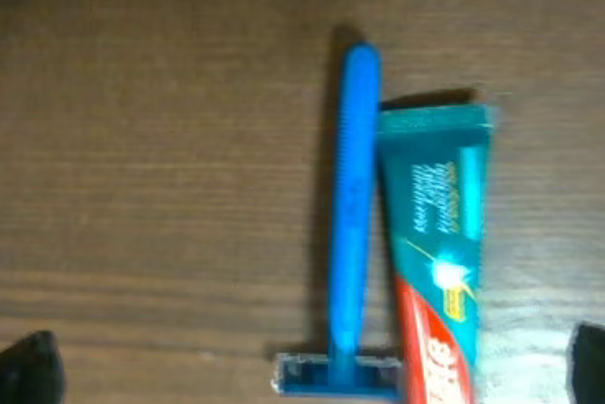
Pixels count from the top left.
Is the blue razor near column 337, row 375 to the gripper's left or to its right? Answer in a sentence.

From the hand's current position, the blue razor near column 337, row 375 is to the right.

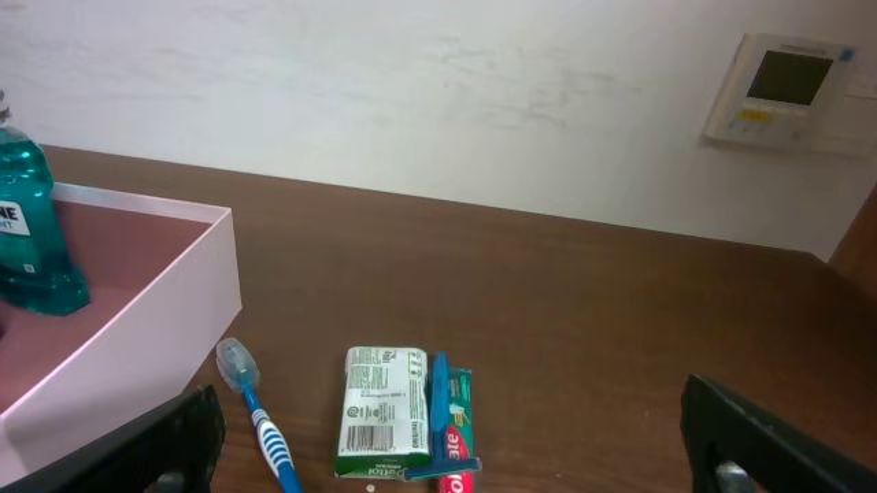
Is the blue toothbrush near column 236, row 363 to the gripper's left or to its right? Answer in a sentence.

From the hand's current position, the blue toothbrush near column 236, row 363 is to the left.

